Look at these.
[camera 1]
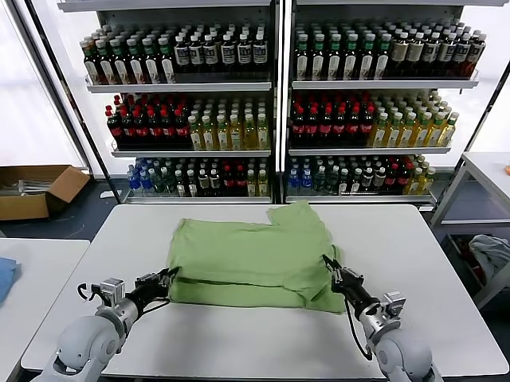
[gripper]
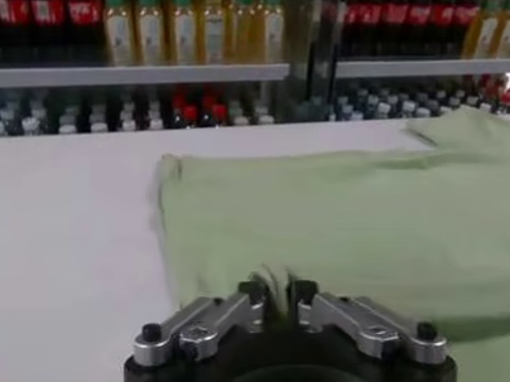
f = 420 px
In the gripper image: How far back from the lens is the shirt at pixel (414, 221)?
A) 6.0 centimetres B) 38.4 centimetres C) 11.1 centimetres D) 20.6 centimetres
B
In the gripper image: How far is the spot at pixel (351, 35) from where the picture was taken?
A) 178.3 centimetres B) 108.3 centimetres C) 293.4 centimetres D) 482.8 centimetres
B
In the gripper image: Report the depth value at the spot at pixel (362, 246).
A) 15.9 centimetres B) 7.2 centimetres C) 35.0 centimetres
C
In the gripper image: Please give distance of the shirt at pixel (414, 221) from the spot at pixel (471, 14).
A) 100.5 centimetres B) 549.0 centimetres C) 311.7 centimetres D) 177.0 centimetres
A
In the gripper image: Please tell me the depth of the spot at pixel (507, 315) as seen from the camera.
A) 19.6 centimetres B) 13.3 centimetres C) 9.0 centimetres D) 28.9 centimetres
D
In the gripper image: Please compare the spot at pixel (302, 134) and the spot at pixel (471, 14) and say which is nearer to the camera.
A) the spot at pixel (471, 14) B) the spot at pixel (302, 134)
B
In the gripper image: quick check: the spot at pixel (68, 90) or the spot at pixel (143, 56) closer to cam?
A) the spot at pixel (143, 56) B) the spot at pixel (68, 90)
A
